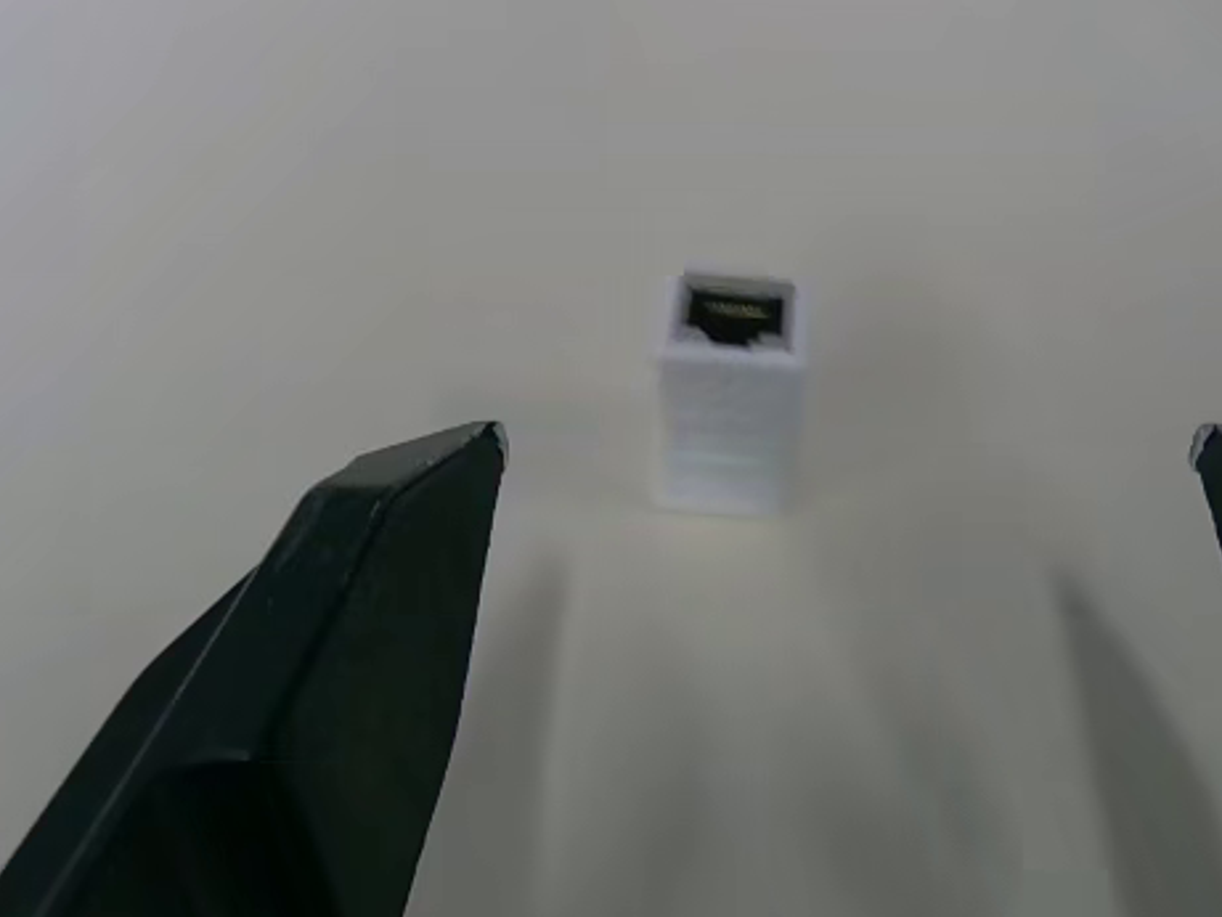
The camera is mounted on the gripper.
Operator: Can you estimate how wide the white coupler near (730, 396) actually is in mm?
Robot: 19 millimetres
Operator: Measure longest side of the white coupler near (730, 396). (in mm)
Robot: 35 millimetres
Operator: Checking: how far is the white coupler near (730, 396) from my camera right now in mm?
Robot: 142 millimetres
